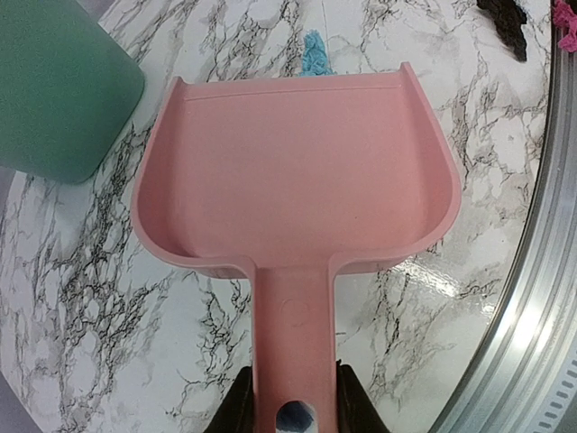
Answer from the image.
1. I want to know how far the light-blue scrap at (313, 54) is from the camera.
A: 447 millimeters
B: 164 millimeters
C: 270 millimeters
D: 99 millimeters
C
2. Answer this for the image: the surface at (232, 162) closer to the camera than the surface at (334, 364)?
A: Yes
B: No
B
3. Give me the range from the camera to the surface at (314, 211).
A: 139 millimeters
B: 84 millimeters
A
4. From the camera's point of view, is the pink dustpan at (297, 180) more than 200 millimeters away?
A: Yes
B: No
B
5. How far are the light-blue scrap at (313, 54) and the surface at (480, 60) from each other?
A: 175 millimeters
B: 61 millimeters
C: 297 millimeters
D: 103 millimeters
A
6. The surface at (236, 113) is how far from the camera?
A: 160 millimeters
B: 94 millimeters
C: 56 millimeters
A
7. In the actual world, the pink dustpan at (297, 180) is how far from the surface at (112, 270)?
A: 264 millimeters
B: 185 millimeters
C: 129 millimeters
A
8. how far is the surface at (334, 364) from the surface at (266, 191) in real life
A: 86 millimeters
B: 42 millimeters
A
